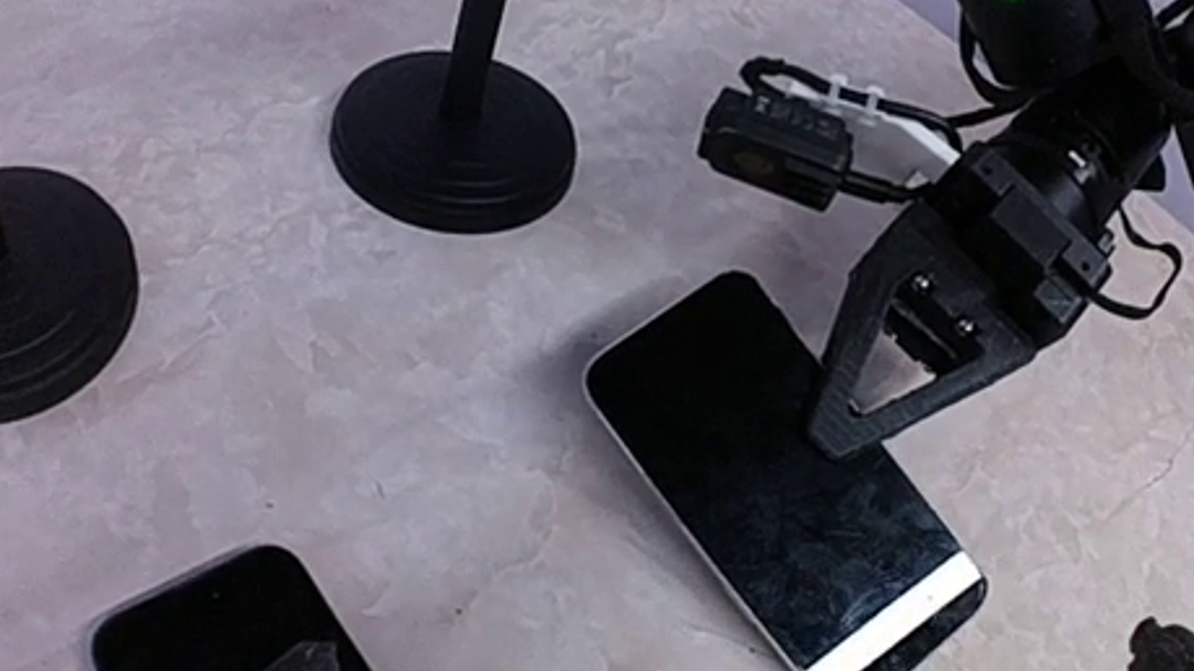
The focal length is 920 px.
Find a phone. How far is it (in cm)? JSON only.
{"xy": [833, 552], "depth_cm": 29.2}
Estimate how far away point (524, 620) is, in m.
0.261
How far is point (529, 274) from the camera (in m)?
0.364
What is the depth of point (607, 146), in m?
0.441
